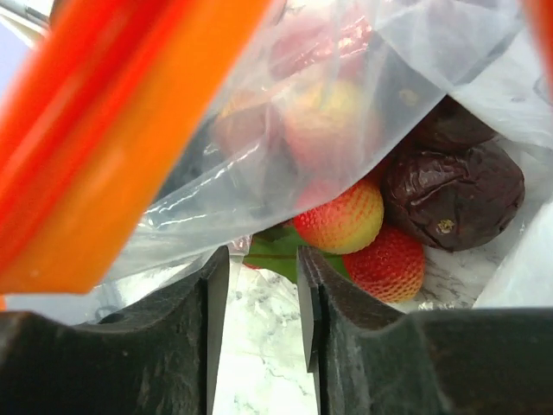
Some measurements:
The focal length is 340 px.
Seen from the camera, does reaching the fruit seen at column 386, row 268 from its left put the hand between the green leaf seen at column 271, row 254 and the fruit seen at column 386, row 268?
yes

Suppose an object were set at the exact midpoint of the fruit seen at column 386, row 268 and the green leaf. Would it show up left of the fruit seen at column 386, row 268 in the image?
yes

